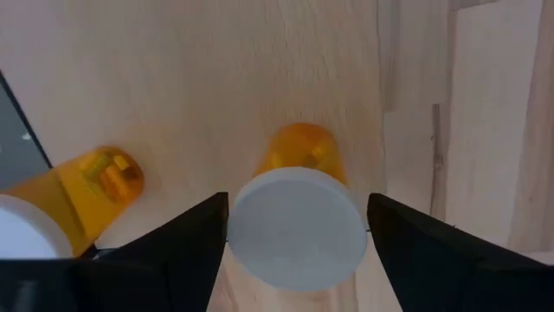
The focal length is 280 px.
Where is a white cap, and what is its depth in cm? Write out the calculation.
Position in the image: (297, 235)
Edge pixels: (228, 229), (364, 229)
Size in pixels = 364 - 228 = 136 px
Real size ≈ 4.1 cm
Distance from the camera = focal length × real size / size in pixels = 280 × 4.1 / 136 = 8.4 cm
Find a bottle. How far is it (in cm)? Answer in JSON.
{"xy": [64, 204], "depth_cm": 11.9}
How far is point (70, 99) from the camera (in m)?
0.15
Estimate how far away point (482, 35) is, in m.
0.16
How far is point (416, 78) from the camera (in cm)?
16.9
